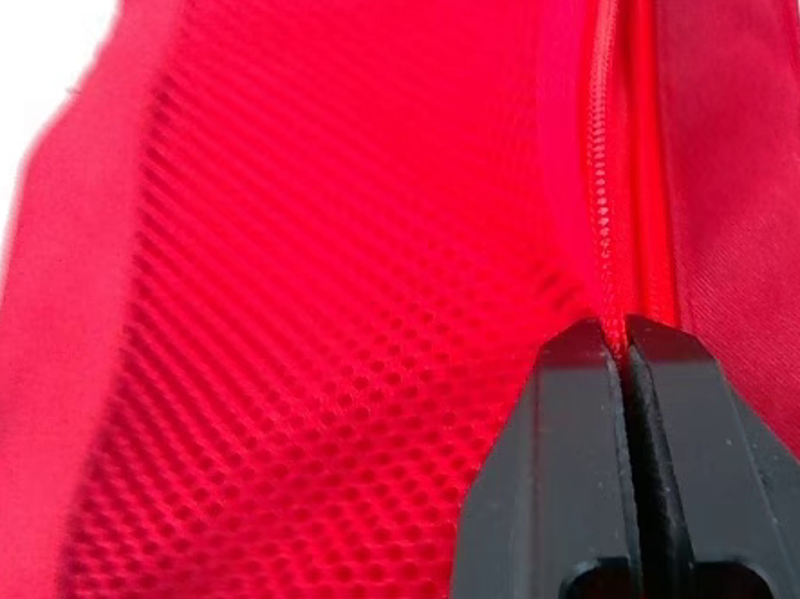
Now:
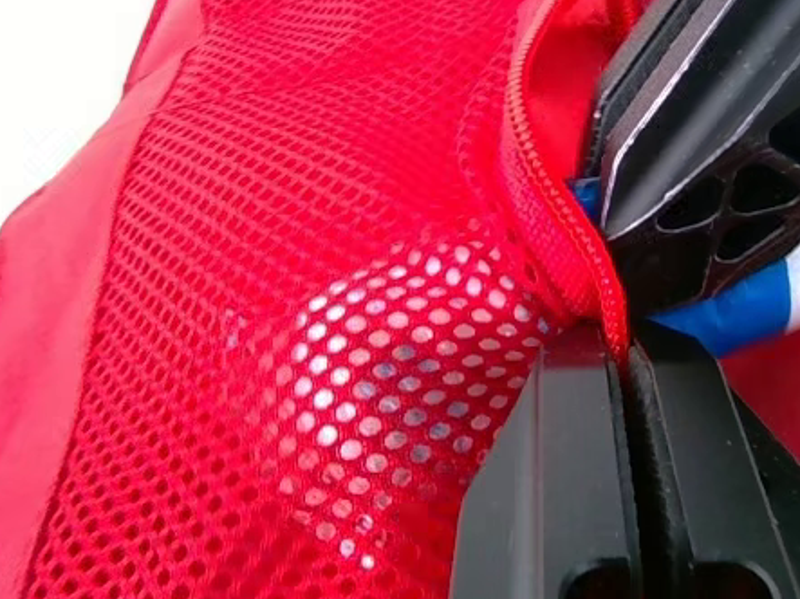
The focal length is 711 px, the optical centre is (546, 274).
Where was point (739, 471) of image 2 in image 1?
on the gripper
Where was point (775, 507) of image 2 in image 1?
on the gripper
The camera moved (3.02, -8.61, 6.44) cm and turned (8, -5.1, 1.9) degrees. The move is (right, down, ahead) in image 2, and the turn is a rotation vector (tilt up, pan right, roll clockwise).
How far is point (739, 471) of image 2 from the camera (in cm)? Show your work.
Same point in image 1: it moves with the camera, so can't triangulate
Estimated depth ≈ 6.2 cm
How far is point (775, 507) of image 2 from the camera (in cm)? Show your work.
Same point in image 1: it moves with the camera, so can't triangulate
Estimated depth ≈ 6.0 cm
